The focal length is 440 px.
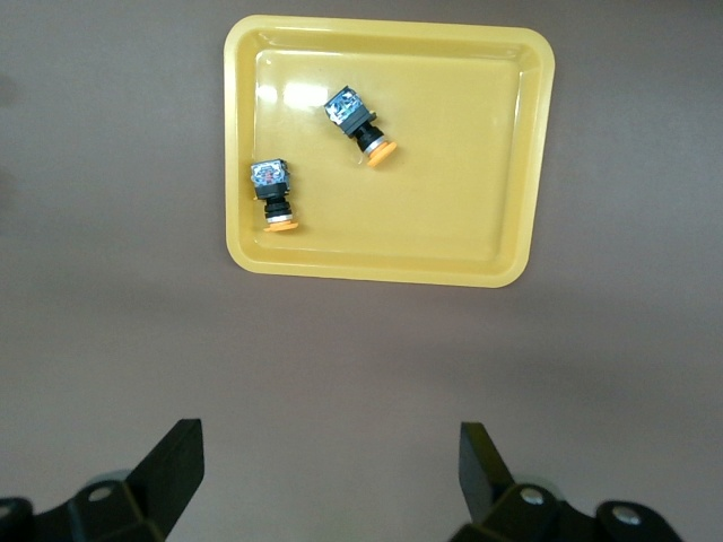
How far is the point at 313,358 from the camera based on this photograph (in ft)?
1.776

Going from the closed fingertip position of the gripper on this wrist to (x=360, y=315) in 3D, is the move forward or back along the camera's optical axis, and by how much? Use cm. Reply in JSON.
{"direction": "forward", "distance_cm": 36.3}

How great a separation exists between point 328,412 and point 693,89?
0.550m

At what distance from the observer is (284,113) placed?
0.479 m

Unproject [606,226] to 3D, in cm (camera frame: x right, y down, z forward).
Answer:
(27.4, -5.3, 49.3)

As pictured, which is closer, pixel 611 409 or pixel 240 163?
pixel 240 163

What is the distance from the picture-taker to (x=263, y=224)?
0.507 meters

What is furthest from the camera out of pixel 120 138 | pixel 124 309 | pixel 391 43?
pixel 124 309

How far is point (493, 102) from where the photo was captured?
0.469m

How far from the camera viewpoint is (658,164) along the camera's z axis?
1.562ft

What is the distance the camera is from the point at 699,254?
496 mm

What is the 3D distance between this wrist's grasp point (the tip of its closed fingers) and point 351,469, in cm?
45.5

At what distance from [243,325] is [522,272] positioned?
0.335m

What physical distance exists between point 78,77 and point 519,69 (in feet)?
1.576

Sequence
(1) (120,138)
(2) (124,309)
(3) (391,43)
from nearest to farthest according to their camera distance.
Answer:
(3) (391,43) < (1) (120,138) < (2) (124,309)

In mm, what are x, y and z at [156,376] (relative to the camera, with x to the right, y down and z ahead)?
(-265, 133, 555)

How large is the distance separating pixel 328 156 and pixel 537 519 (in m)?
0.441

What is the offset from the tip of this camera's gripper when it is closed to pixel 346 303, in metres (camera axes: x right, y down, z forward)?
(-0.011, -0.023, 0.361)

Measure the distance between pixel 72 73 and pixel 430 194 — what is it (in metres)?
0.419

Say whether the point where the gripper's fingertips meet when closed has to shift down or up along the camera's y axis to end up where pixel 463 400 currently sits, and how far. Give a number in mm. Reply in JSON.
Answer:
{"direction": "down", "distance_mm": 100}

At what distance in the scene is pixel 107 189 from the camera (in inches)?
19.88

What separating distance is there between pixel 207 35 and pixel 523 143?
1.177ft

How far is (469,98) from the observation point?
1.539 feet

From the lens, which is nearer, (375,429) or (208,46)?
(208,46)

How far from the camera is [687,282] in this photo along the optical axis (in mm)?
503

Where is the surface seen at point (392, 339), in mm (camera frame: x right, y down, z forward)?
(34, 81, 532)

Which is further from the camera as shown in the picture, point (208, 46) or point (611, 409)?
point (611, 409)
